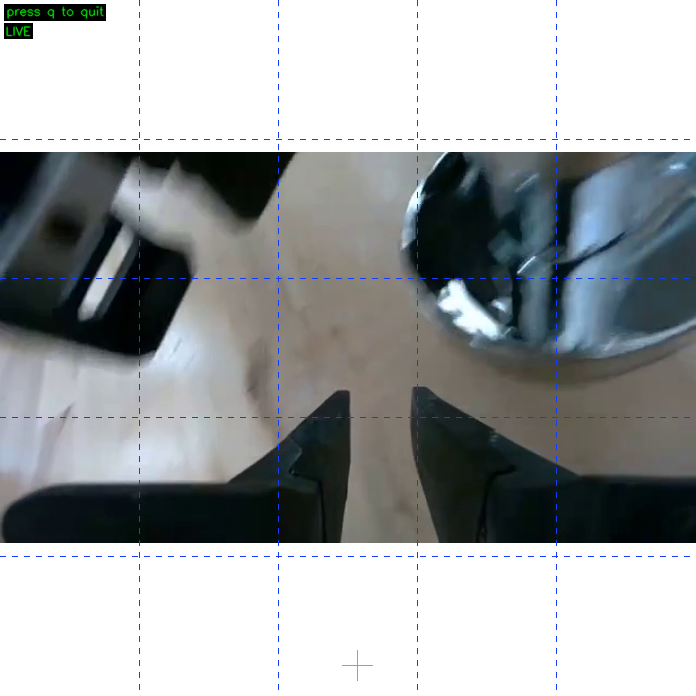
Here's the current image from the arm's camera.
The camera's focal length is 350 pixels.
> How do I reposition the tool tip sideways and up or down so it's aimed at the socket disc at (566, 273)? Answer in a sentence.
In the plane normal to the approach direction, the tool must move to align with the socket disc at (566, 273) by 5.7 centimeters right and 3.9 centimeters up.
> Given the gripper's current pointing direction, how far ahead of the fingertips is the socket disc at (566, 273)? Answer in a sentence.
The approach-axis offset between the TCP and the socket disc at (566, 273) is 1.4 centimeters.
